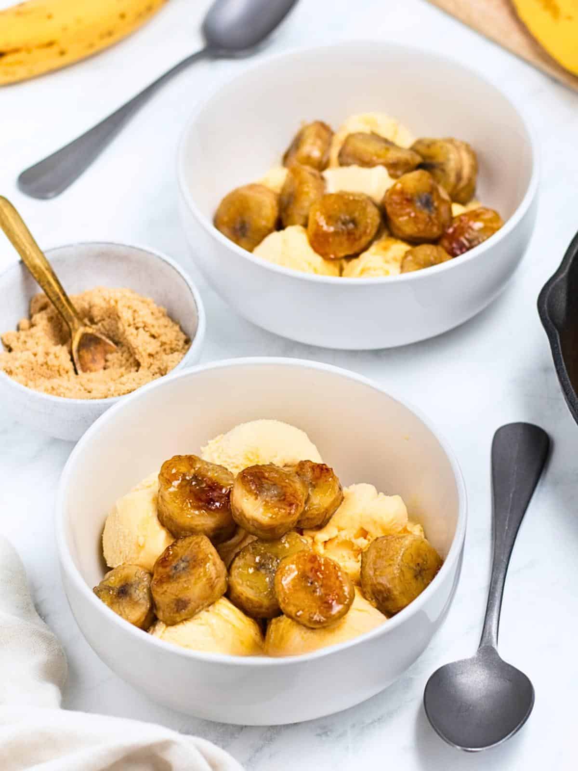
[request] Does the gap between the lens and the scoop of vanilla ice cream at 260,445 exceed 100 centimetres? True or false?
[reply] False.
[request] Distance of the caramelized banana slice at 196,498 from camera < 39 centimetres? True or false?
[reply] False.
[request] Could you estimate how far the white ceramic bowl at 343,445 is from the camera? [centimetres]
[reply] Somewhere near 60.5 centimetres.
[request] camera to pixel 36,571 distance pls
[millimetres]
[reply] Somewhere near 591 millimetres.
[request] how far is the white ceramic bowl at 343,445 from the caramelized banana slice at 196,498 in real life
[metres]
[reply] Close to 0.086 metres.
